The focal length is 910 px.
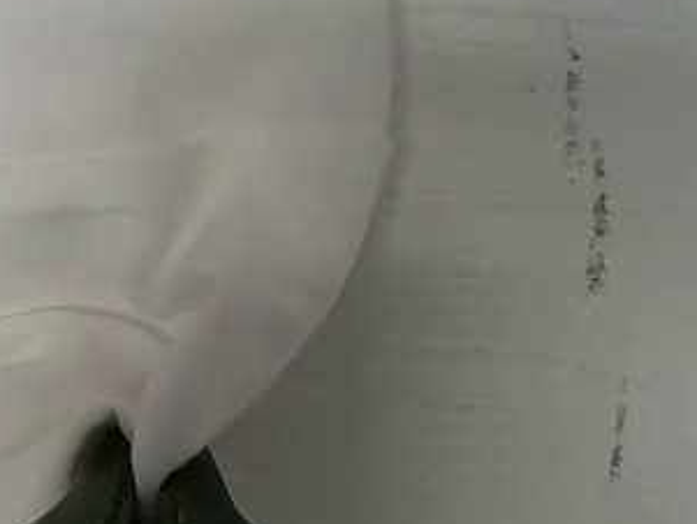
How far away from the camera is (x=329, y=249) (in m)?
0.141

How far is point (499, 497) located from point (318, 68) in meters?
0.076

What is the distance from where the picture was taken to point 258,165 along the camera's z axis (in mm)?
135

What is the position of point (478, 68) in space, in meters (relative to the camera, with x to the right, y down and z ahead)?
(0.018, -0.027, 0.136)

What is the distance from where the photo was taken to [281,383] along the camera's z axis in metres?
0.147

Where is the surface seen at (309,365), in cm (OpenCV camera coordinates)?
(-0.6, 1.7, 14.6)

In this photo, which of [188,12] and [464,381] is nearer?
[188,12]

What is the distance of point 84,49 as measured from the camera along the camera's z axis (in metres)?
0.129

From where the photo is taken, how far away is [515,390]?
150 mm

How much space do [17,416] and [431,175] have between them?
7.5 centimetres

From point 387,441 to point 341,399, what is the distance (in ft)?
0.035

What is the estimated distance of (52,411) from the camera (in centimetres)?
13.9

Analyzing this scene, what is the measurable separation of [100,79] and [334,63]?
3.4cm

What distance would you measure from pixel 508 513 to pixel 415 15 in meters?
0.082

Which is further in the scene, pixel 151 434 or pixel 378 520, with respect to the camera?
pixel 378 520

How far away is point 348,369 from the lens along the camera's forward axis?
14.7cm

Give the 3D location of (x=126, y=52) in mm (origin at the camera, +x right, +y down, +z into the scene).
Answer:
(-32, -30, 129)

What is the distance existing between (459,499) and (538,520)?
1.4cm

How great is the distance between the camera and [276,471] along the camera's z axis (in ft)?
0.497

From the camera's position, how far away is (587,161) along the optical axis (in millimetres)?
140
